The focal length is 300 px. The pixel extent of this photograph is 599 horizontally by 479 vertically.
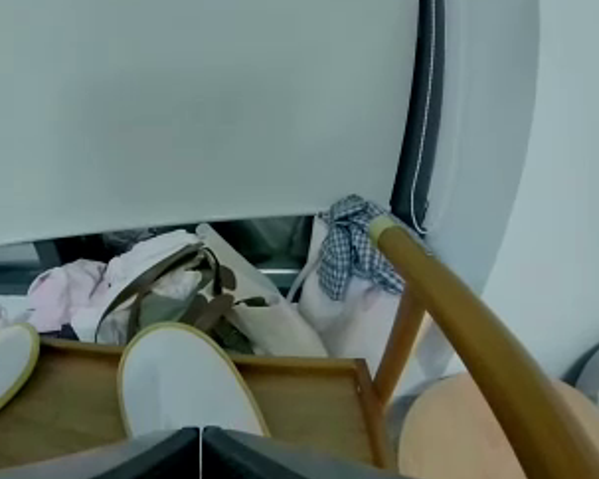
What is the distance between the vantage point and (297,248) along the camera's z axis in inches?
36.82

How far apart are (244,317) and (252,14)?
0.519 meters

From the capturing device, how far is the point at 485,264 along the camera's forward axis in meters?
0.466

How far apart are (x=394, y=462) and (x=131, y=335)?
482 millimetres

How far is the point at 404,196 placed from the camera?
69.4 centimetres

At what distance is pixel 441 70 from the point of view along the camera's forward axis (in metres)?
0.552

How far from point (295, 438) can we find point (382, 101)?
0.617m

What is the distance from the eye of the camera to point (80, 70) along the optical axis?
17.44 inches

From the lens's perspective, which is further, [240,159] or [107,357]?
[240,159]

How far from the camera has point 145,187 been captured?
58.5cm

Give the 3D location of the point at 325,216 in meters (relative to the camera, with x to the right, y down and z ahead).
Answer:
(0.058, -0.051, 0.697)

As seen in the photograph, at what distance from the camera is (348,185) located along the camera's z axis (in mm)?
693

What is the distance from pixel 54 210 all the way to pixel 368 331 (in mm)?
722

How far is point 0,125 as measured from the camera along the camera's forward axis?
0.428 meters

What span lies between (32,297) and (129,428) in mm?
649

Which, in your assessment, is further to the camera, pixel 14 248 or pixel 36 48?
pixel 14 248

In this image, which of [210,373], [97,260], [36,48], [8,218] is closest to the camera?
[210,373]

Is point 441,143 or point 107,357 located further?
point 441,143

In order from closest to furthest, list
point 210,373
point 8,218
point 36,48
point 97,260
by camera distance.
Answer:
point 210,373
point 36,48
point 8,218
point 97,260

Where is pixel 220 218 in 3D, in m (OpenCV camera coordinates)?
(-0.175, -0.050, 0.663)

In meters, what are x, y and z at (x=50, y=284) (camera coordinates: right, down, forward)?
(-0.603, 0.093, 0.559)

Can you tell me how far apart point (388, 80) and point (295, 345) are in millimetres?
532

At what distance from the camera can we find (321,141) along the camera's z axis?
630 mm
